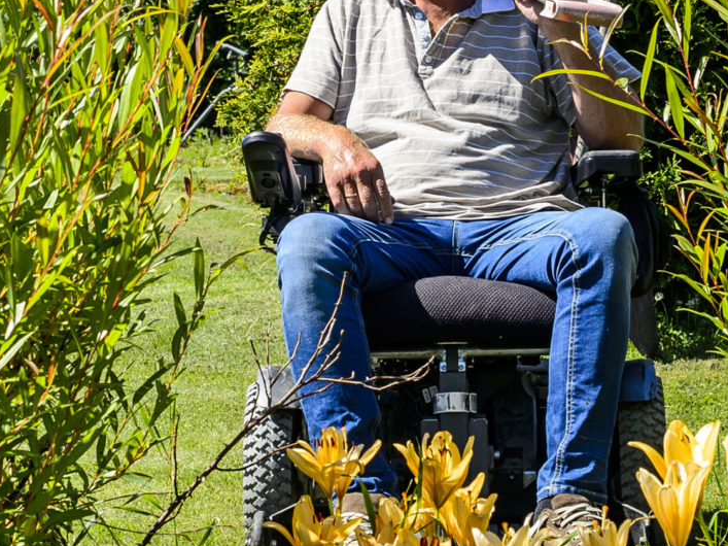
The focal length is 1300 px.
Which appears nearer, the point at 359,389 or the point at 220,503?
the point at 359,389

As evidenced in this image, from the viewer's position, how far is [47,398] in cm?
137

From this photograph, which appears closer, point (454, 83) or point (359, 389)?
point (359, 389)

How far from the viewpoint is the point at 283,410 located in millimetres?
2835

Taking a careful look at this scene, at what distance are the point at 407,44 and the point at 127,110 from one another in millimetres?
1889

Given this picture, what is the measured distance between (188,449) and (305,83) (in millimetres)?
1287

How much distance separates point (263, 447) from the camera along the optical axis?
287cm

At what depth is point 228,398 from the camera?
15.7ft

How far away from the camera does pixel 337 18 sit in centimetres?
333

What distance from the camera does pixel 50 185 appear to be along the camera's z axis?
140 cm

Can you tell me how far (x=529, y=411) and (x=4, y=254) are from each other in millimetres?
1796

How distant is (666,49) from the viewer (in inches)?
193

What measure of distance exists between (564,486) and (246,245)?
464 centimetres

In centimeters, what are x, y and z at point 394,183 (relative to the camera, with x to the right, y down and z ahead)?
(7, -21, 313)

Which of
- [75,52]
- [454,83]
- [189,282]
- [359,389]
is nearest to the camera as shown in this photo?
[75,52]

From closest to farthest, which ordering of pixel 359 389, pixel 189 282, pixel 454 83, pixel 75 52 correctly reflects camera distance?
pixel 75 52, pixel 359 389, pixel 454 83, pixel 189 282

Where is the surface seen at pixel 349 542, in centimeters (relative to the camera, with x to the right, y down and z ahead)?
(-3, 48, 234)

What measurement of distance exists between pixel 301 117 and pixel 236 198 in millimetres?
6232

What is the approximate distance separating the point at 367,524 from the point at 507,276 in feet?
4.21

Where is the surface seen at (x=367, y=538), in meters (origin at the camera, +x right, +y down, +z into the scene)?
(0.00, 0.29, 1.43)

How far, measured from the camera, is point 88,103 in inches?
61.3

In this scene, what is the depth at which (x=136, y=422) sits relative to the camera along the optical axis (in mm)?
1715

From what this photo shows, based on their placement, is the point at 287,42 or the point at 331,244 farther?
the point at 287,42
